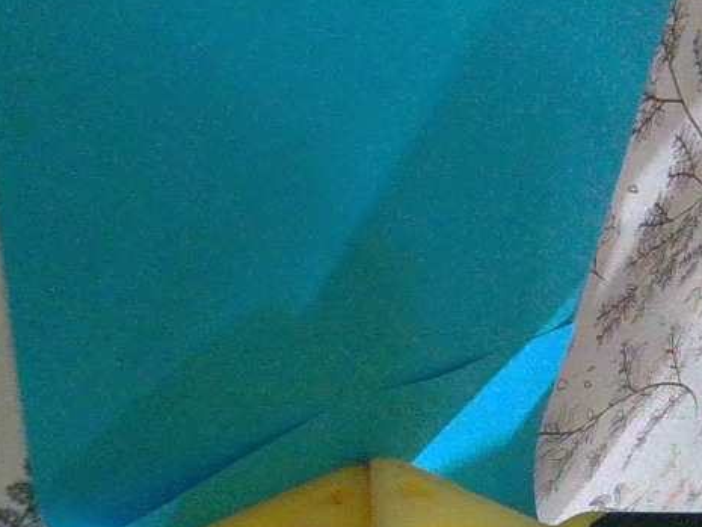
1. How far is the paper at x=293, y=184 from where the picture was taken (centimeters)? Round it.
Maybe 6 cm.
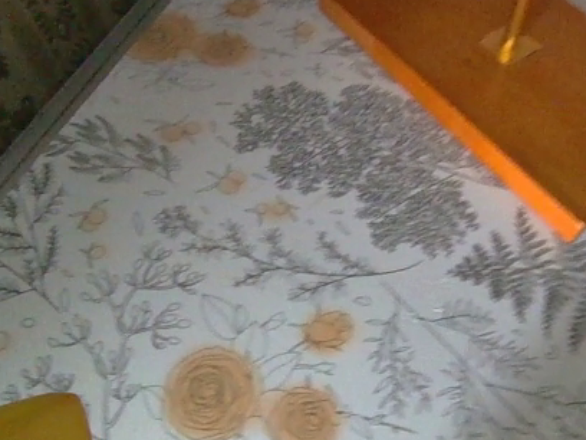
2. How far is the spot at x=280, y=411 from where the picture was taken (centimeters)? Round it.
Maybe 24 cm.
